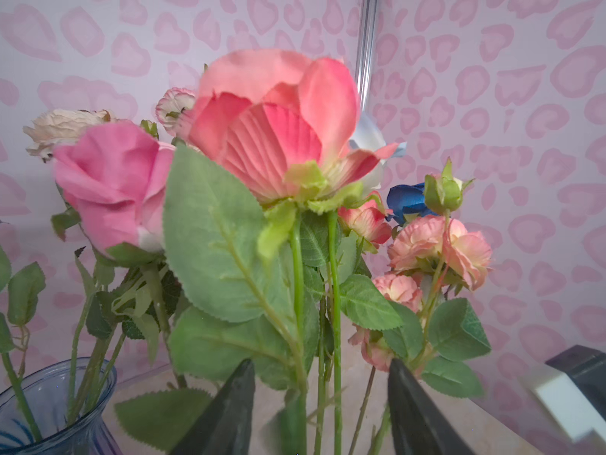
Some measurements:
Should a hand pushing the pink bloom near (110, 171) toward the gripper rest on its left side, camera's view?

Yes.

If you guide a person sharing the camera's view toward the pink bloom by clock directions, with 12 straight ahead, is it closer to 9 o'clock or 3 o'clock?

9 o'clock.

